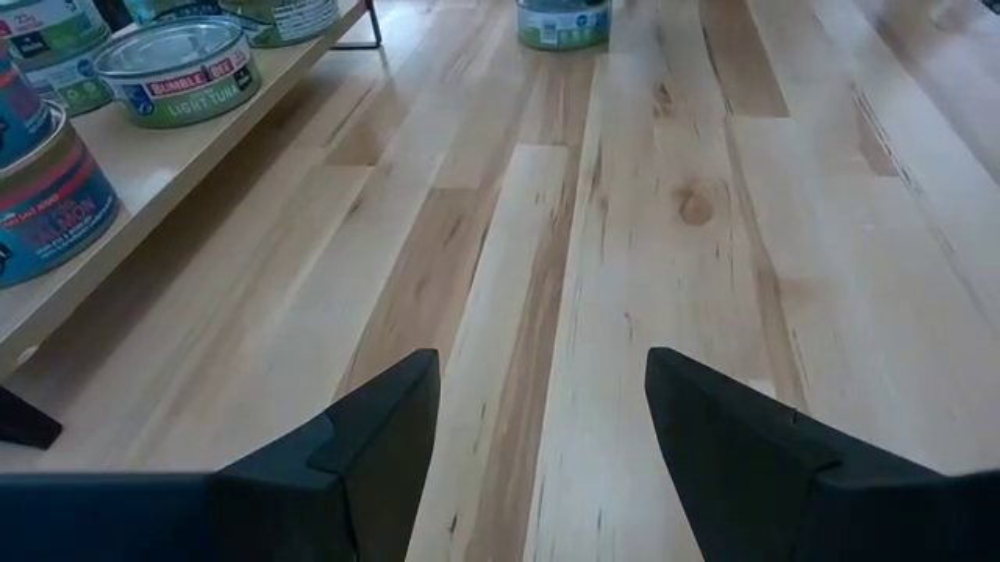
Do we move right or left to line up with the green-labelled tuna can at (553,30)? Right
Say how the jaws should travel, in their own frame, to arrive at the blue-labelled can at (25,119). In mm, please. Left by 198 mm; up by 50 mm; forward by 110 mm
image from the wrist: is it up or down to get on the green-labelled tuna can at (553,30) Up
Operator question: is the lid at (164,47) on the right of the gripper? No
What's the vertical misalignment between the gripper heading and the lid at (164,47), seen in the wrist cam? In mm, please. Up by 87 mm
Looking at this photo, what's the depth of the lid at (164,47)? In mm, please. About 294 mm
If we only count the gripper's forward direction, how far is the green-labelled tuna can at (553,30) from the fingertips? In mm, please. About 377 mm
